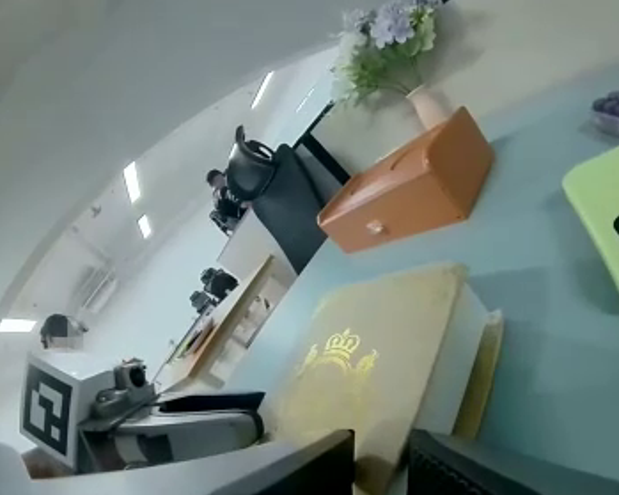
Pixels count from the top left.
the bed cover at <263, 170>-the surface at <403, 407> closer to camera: Not visible.
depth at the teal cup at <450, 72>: No teal cup in this image.
